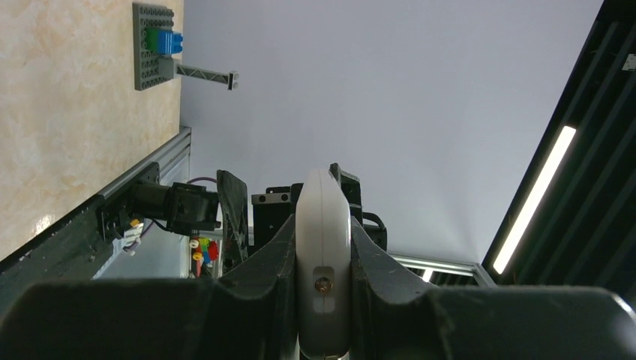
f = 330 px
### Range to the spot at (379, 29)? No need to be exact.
Roughly 75 centimetres.

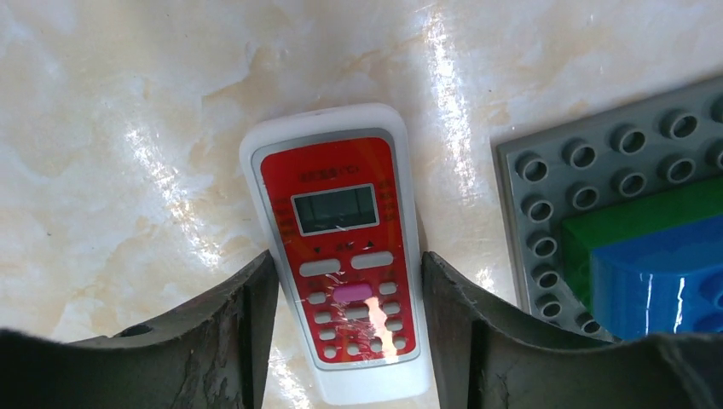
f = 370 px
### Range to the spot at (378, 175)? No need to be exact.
Roughly 12 centimetres.

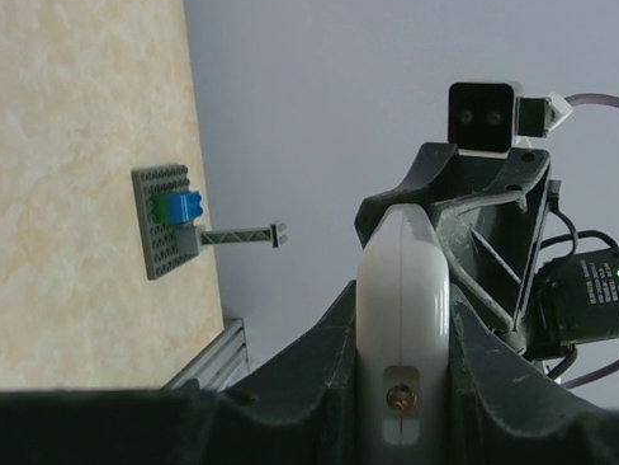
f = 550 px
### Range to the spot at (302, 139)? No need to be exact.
Roughly 90 centimetres.

